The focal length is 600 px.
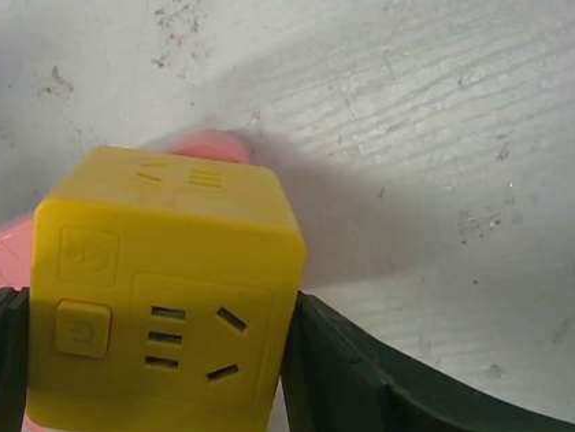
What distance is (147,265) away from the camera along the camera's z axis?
0.409ft

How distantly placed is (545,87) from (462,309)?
69 millimetres

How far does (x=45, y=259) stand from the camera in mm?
124

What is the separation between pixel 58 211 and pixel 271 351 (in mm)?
55

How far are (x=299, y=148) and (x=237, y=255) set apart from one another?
0.308 ft

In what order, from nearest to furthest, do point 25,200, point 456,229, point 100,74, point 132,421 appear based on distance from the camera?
point 132,421
point 456,229
point 100,74
point 25,200

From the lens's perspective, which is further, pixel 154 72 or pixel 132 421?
pixel 154 72

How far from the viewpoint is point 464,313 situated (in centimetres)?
19.9

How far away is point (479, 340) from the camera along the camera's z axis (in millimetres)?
198

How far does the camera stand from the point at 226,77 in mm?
221

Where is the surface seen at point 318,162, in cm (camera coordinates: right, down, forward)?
(0.9, -1.8, 21.1)

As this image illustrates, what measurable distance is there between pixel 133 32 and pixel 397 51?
10.4 centimetres

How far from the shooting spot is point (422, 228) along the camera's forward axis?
0.201 m

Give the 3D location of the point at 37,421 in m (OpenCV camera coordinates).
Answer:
(-0.059, 0.049, 0.131)

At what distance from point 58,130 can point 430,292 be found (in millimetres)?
169

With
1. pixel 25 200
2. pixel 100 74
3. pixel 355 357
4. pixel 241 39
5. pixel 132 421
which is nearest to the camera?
pixel 355 357

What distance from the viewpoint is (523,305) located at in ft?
0.632

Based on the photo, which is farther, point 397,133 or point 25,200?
point 25,200

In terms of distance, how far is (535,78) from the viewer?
185 mm

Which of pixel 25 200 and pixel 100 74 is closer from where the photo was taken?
pixel 100 74

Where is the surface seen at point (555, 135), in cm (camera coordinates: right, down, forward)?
(7.3, -2.2, 18.4)

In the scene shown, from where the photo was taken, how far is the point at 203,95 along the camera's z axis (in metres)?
0.225

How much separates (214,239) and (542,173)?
4.25 inches
